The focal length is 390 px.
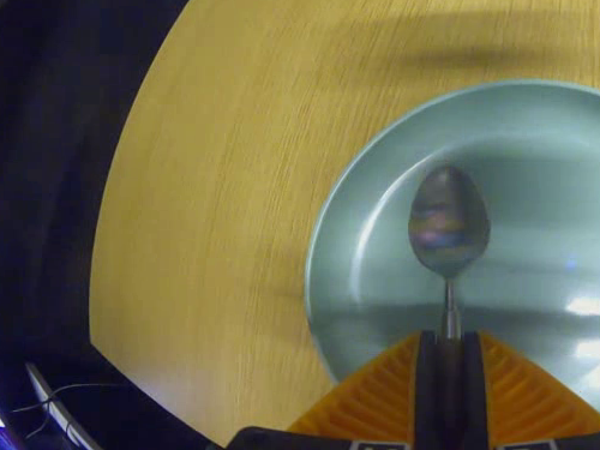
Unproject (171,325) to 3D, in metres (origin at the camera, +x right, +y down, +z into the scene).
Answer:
(-0.116, 0.096, 0.314)

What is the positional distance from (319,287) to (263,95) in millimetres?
174

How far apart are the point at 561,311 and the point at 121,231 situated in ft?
1.260

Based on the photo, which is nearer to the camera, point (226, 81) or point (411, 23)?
point (411, 23)

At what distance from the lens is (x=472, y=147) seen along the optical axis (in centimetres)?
17.8

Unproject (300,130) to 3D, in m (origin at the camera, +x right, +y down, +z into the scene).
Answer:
(-0.002, -0.071, 0.258)

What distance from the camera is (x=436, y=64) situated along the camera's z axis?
0.209m

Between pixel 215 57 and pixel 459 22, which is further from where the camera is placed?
pixel 215 57

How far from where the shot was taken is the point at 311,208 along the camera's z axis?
242 mm

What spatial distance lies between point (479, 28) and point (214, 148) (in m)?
0.219

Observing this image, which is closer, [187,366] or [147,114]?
[187,366]

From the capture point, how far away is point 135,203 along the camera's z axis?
0.369 meters

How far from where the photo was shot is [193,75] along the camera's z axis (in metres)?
0.353

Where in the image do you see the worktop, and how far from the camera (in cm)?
[253,99], 29.2 cm

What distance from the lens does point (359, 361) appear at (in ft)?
0.632

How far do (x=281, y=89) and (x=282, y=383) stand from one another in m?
0.231

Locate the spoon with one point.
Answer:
(449,227)

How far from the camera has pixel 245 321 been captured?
0.263 meters

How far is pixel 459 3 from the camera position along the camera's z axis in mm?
207
